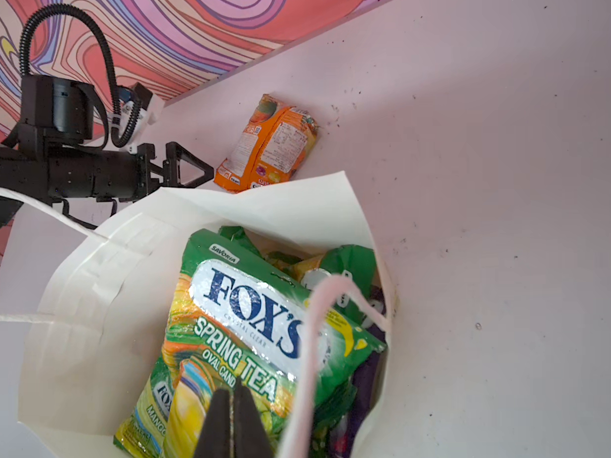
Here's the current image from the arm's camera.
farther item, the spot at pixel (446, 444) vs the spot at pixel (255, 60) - The spot at pixel (255, 60).
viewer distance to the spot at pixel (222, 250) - 211 mm.
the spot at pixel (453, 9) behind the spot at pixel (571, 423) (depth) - 176 mm.
